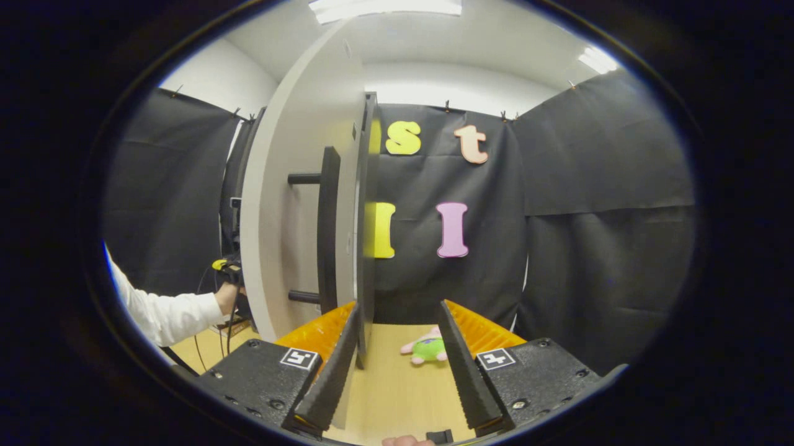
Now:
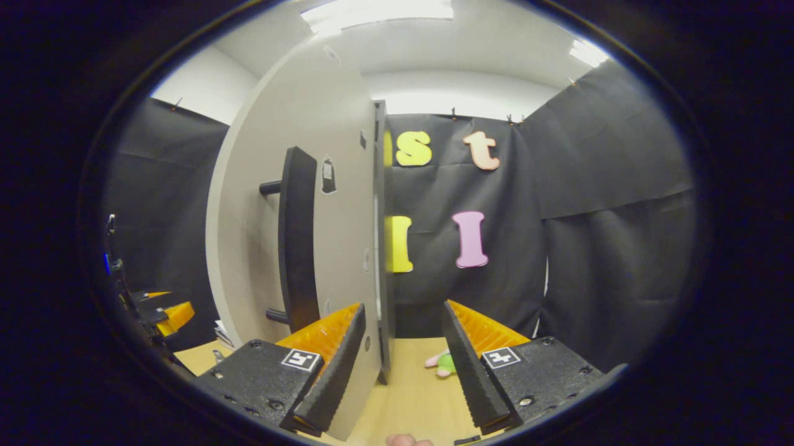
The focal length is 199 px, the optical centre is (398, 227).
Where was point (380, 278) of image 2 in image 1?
[358, 262]
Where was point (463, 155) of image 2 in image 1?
[452, 148]
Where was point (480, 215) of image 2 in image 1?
[464, 207]
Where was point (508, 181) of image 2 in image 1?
[495, 176]
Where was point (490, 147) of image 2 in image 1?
[480, 142]
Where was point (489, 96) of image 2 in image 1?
[485, 91]
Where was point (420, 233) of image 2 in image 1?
[404, 220]
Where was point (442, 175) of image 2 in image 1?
[429, 165]
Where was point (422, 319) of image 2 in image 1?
[401, 306]
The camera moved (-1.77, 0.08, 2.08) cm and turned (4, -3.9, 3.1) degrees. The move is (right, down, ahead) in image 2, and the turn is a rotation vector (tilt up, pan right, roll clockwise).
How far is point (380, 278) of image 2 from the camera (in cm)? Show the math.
In image 1: (358, 262)
Lens distortion: too large to triangulate
Depth ≈ 48.5 cm
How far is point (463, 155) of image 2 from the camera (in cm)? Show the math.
In image 1: (452, 148)
Lens distortion: too large to triangulate
Depth ≈ 106.3 cm
